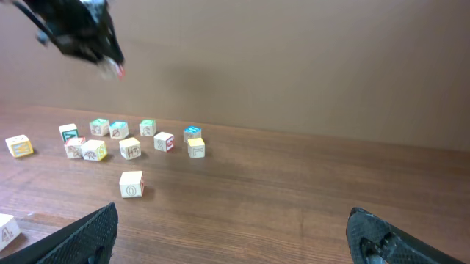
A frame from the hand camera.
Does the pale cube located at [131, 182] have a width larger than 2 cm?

Yes.

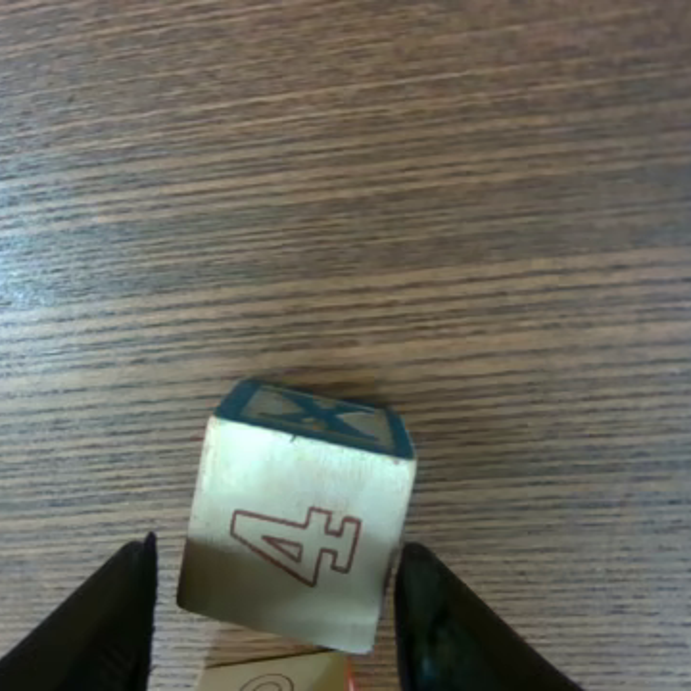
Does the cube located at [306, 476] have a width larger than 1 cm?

Yes.

